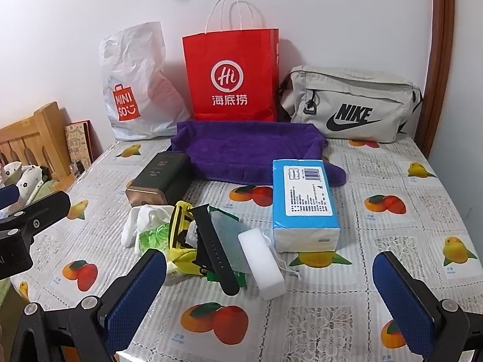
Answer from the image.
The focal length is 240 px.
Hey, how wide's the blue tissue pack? 3.4 inches
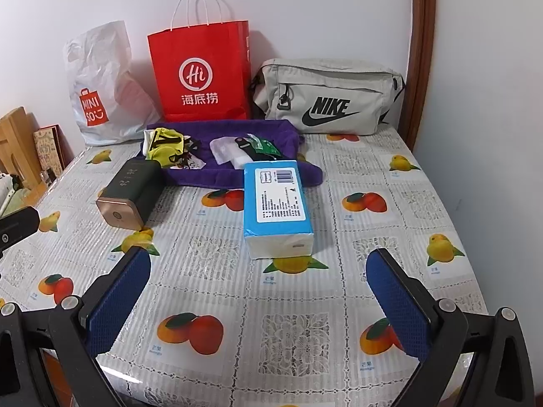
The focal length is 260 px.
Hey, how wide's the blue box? 3.4 inches
